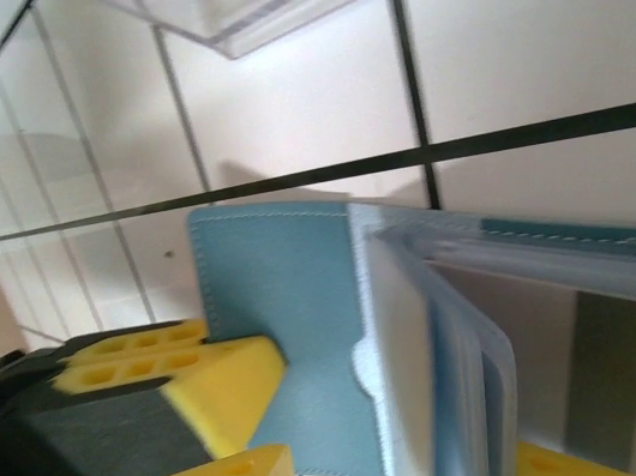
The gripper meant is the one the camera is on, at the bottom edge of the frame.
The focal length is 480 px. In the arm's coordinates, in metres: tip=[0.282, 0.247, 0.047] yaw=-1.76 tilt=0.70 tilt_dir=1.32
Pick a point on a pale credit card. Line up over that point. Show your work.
Pale credit card: at (537, 348)
Going straight down, the gripper lands at: (488, 378)
Error right in the picture ≈ 0.015 m
Error up in the picture ≈ 0.020 m
Picture right, in the arm's axes = (cos(yaw), sin(yaw)) = (cos(-1.76), sin(-1.76)) = (-0.188, -0.982)
Picture up, in the arm's axes = (-sin(yaw), cos(yaw)) = (0.982, -0.188)
Move = error right * picture right + error up * picture up = 0.015 * (-0.188, -0.982) + 0.020 * (0.982, -0.188) = (0.017, -0.018) m
Target = tip + move = (0.282, 0.247) + (0.017, -0.018) = (0.299, 0.229) m
Distance to move = sqrt(0.017^2 + (-0.018)^2) = 0.025 m
Lined up before the move (within 0.02 m)? 0.025 >= 0.02, so no
